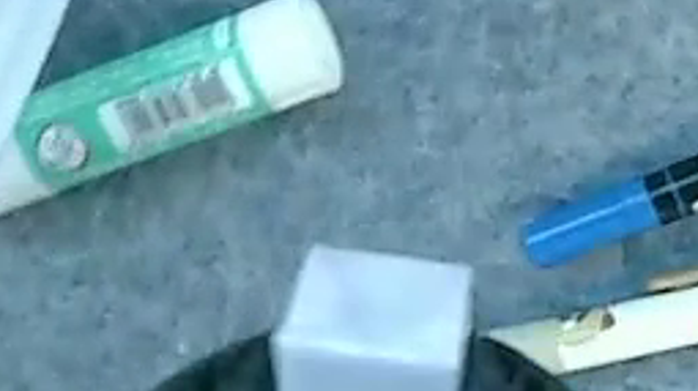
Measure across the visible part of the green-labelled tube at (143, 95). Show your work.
Actual size ≈ 1.9 cm
Endpoints: (128, 56), (165, 150)
Size in the image = √((165 - 128)² + (150 - 56)²) = 101 px
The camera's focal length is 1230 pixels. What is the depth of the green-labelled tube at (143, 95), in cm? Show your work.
Distance = focal length × actual size / size in the image = 1230 × 1.9 / 101 = 23.1 cm
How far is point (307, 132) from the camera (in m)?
0.24
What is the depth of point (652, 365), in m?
0.24
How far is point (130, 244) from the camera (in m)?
0.25
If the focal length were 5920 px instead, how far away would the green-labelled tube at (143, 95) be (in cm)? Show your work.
Distance = focal length × actual size / size in the image = 5920 × 1.9 / 101 = 111.4 cm
